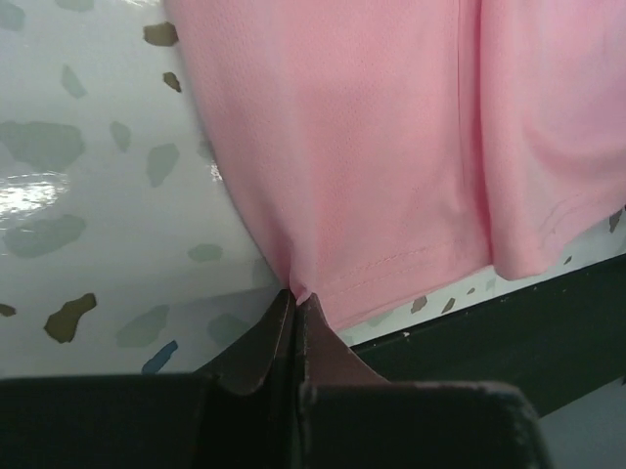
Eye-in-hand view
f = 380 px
At what distance from the camera does the point at 181,138 appear, in cm? Answer in a sentence.

It's roughly 11.8 cm from the lens.

Compare the point at 578,287 with the point at 152,29: which one is closer to the camera? Answer in a sentence.

The closer one is the point at 152,29.

distance from the point at 386,296 to the point at 215,350, in cm? Tell me briefly.

Straight line: 7.4 cm.

Give me the depth of the point at 148,40. I need it in cm. Tell me briefly.

10.6 cm.

how far apart the point at 578,287 and the point at 181,138
I need it in cm. Tell me briefly.

Looks like 24.8 cm.

Could you estimate how far the point at 386,296 is from the camera, in cm? Tell me briefly.

About 16.6 cm from the camera.

